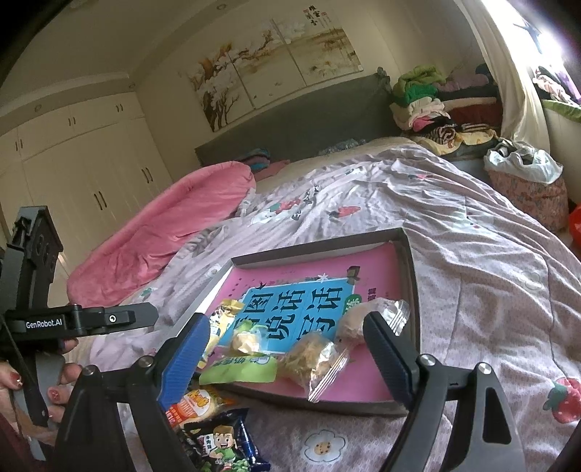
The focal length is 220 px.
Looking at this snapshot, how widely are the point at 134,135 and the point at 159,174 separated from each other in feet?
2.373

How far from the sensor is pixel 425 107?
1.052 metres

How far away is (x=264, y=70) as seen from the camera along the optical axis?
5.685 feet

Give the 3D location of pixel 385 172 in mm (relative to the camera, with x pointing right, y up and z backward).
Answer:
(311, 261, -629)

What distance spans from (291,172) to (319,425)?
1486 millimetres

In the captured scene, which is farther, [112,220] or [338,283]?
[112,220]

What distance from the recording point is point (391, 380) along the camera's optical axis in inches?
2.87

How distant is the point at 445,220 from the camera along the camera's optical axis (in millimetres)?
286

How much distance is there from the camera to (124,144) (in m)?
2.016

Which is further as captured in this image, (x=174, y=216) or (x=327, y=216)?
(x=174, y=216)

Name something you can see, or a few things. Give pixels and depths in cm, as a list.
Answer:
- green packet (239, 368): 17.9 cm
- cartoon packet (217, 439): 12.0 cm

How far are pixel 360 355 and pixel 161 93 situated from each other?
11.279 ft

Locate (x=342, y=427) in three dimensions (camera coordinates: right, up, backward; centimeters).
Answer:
(4.2, -13.4, -13.0)

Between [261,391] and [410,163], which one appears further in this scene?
[410,163]

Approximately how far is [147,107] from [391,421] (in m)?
3.695

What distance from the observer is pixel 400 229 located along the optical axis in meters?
0.267

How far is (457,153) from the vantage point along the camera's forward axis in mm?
996

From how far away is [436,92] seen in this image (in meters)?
0.993
